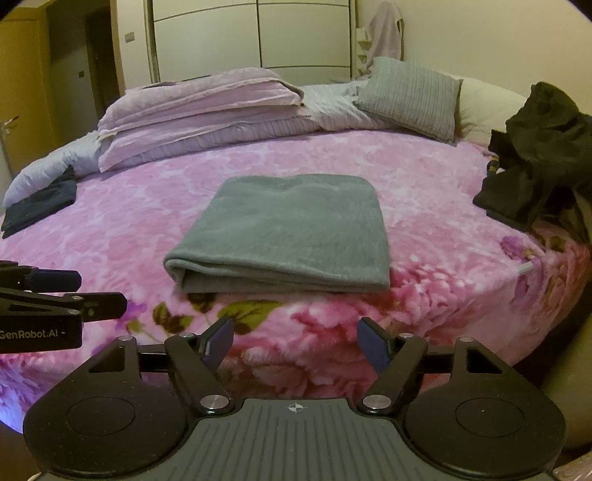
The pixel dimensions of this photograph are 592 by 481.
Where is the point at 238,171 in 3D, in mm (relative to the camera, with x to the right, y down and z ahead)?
(-141, -212, 719)

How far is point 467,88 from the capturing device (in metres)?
0.857

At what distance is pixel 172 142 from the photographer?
856 mm

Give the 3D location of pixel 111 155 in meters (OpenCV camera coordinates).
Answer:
(-0.653, -0.341, 0.804)

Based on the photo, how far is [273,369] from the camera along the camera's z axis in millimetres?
272

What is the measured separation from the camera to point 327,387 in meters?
0.294

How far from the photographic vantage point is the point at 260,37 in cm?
181.4

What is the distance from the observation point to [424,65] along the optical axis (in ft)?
4.289

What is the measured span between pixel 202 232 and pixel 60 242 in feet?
1.504

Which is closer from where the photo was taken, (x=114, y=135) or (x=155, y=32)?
(x=114, y=135)

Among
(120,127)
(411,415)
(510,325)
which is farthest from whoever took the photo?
(120,127)

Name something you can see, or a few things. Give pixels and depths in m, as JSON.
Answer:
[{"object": "wardrobe", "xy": [252, 33], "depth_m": 1.779}, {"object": "pink flowered bed", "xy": [426, 207], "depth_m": 0.487}]

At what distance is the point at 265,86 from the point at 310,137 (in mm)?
249

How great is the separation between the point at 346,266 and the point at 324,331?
7.7cm

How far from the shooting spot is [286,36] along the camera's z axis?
1852 mm

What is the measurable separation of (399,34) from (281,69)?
3.552ft

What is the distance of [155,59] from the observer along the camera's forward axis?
172.2 cm

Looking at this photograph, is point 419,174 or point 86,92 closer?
point 419,174
